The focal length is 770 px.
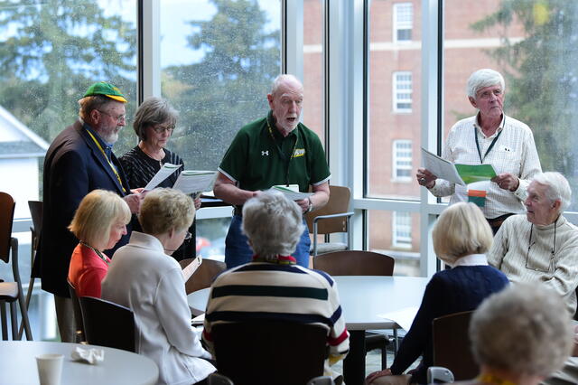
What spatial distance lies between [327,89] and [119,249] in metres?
4.54

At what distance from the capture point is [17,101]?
213 inches

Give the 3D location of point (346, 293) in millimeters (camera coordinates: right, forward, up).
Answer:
(274, 3664, -482)

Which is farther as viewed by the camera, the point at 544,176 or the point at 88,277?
the point at 544,176

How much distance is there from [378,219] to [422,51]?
1.59 meters

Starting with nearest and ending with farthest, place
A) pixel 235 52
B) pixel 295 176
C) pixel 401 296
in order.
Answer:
pixel 401 296 → pixel 295 176 → pixel 235 52

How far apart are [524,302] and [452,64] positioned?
214 inches

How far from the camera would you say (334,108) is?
7176mm

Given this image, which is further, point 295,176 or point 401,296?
point 295,176

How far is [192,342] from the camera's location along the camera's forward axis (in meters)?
2.87

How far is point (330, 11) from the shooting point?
713 cm

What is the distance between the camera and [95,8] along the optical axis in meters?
5.70

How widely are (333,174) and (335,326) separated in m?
4.66

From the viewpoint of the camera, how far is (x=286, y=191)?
13.2ft

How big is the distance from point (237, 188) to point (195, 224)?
1541 mm

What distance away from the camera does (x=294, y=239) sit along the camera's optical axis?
8.45 feet

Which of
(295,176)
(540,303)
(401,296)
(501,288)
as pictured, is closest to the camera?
(540,303)

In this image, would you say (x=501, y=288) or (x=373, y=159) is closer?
(x=501, y=288)

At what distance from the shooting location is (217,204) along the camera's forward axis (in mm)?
5750

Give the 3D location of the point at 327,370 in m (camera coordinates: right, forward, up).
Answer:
(0.13, 2.63, -0.61)

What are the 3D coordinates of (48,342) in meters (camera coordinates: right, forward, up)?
(-0.83, 2.65, -0.52)

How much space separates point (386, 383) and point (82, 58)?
3729 mm

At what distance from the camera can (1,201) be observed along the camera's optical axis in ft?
15.3
